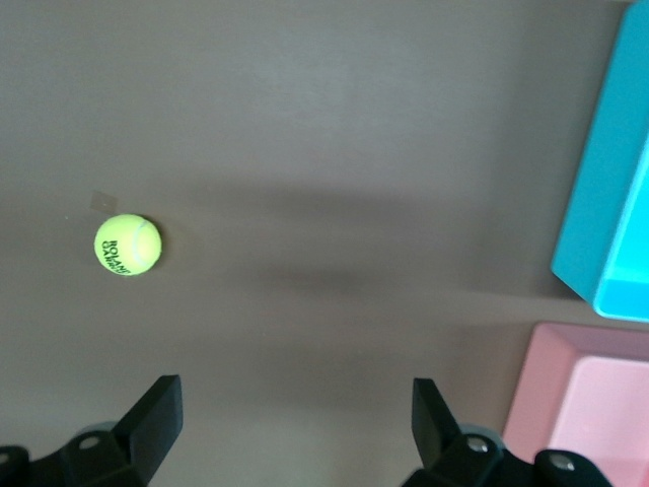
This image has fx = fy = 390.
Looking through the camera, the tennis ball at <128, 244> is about 414 millimetres away.
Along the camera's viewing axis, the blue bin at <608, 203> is 397 millimetres out.
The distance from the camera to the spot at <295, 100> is 433 millimetres.
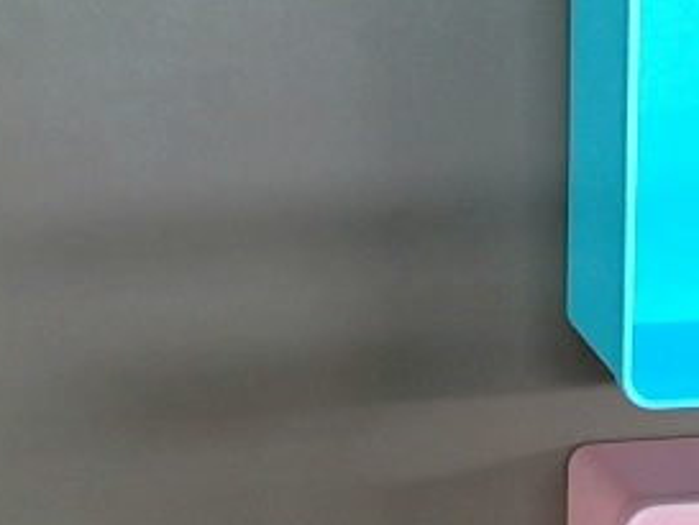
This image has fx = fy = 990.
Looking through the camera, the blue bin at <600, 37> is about 473 millimetres away.
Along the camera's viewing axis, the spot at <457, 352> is 546 millimetres out.
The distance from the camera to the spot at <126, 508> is 539 millimetres.
